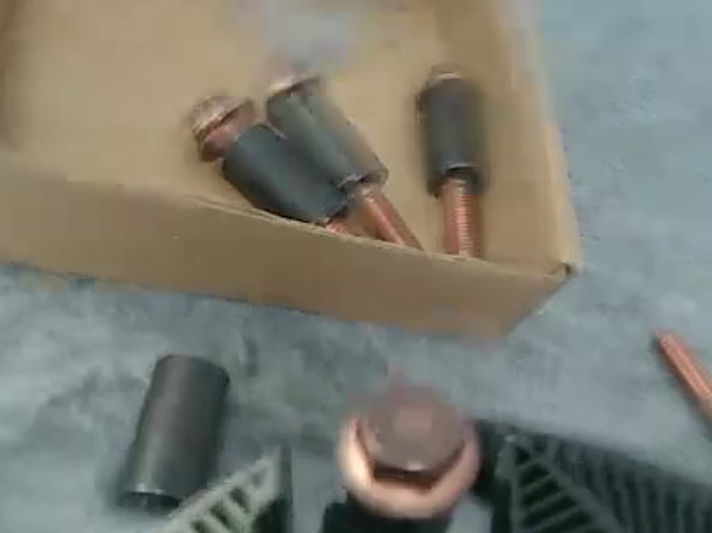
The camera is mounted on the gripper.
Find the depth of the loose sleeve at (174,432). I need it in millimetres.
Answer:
around 152 millimetres
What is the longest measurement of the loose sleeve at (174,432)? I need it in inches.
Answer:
around 1.2 inches
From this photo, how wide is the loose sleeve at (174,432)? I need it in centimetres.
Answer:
around 1.6 centimetres
